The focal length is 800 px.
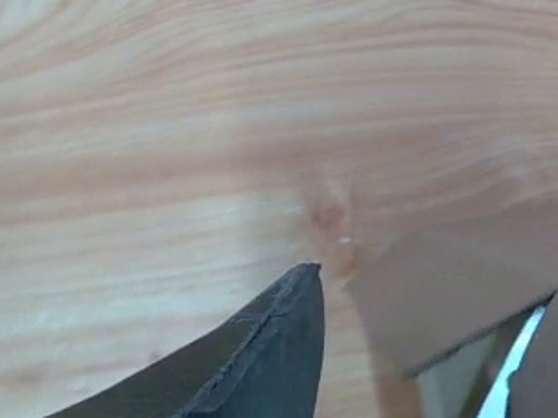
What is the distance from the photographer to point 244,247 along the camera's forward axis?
270 millimetres

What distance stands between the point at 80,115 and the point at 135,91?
0.062ft

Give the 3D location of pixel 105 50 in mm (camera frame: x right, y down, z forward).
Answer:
(-56, -53, 283)

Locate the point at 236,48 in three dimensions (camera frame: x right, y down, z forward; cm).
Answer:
(-1.3, -5.5, 28.1)

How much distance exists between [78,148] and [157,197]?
0.099 ft

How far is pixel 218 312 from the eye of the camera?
0.266 m

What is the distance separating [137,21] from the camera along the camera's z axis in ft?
0.932

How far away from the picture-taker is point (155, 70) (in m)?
0.281

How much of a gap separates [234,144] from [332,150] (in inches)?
1.28

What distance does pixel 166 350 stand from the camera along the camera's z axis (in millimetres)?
265

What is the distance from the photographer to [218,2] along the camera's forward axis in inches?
11.19

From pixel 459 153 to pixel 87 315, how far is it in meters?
0.132

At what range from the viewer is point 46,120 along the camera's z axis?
0.279 m

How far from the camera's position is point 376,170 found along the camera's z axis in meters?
0.272

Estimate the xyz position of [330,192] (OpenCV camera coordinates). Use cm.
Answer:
(1.8, -0.6, 27.2)

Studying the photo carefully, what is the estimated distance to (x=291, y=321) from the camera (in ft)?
0.376

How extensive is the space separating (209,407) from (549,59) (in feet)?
0.759
